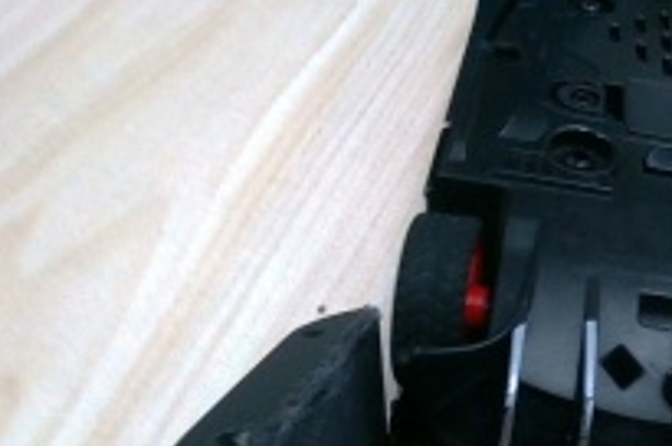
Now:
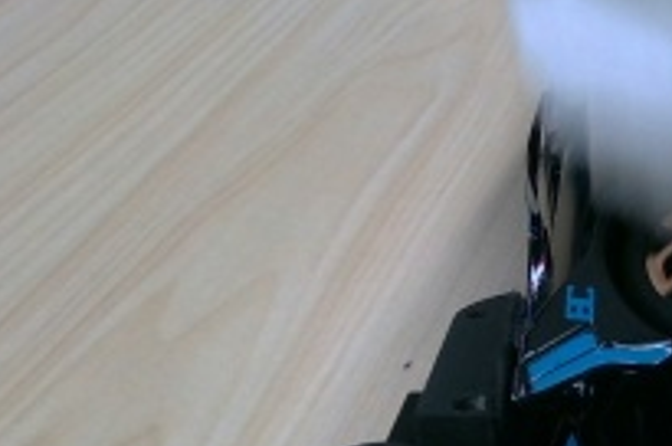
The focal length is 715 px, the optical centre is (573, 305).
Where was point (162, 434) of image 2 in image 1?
[21, 387]
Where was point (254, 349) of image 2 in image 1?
[137, 288]
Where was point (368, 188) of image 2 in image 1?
[276, 106]
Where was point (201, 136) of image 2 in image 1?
[72, 37]
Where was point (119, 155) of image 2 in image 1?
out of view
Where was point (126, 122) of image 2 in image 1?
out of view
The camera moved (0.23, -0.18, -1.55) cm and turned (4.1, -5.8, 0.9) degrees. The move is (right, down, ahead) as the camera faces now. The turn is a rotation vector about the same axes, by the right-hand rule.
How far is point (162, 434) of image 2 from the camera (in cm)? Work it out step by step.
In image 1: (21, 387)
Lens distortion: too large to triangulate
Depth: about 14.3 cm
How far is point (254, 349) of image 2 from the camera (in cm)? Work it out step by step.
In image 1: (137, 288)
Lens distortion: small
Corrected for the turn = (137, 288) rotated by (-4.1, 5.8, -0.9) degrees = (231, 345)
Shift in x = 231 - 254 = -23 px
Pixels from centre = 231 - 573 = -342 px
Depth = (focal length * move right - pixels from centre * move ahead) / shift = (715 * 0.23 - (-342) * (-1.55)) / (-23) = (164.45 - 530.1) / (-23) = -365.65 / (-23) = 15.9 cm
